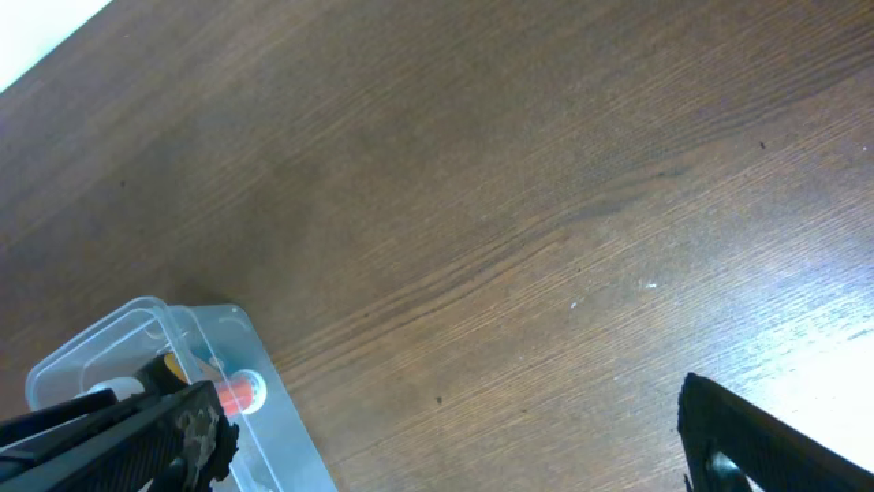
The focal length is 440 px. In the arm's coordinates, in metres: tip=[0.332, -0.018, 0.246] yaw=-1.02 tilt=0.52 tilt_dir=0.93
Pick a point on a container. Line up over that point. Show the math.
Container: pixel (208, 334)
Where the gripper would land: (503, 305)
Gap right in the picture ≈ -0.212 m
Gap up in the picture ≈ -0.021 m
Picture right, in the arm's axes = (cos(yaw), sin(yaw)) = (cos(-1.02), sin(-1.02)) = (0.523, -0.852)
Picture up, in the arm's axes = (-sin(yaw), cos(yaw)) = (0.852, 0.523)
Move = gap right × picture right + gap up × picture up = -0.212 × (0.523, -0.852) + (-0.021) × (0.852, 0.523) = (-0.129, 0.170) m
Goal = tip + move = (0.332, -0.018) + (-0.129, 0.170) = (0.203, 0.152) m
Length of the move = √((-0.129)² + 0.170²) = 0.213 m
Lined up before moving (within 0.02 m)? 0.213 ≥ 0.02, so no
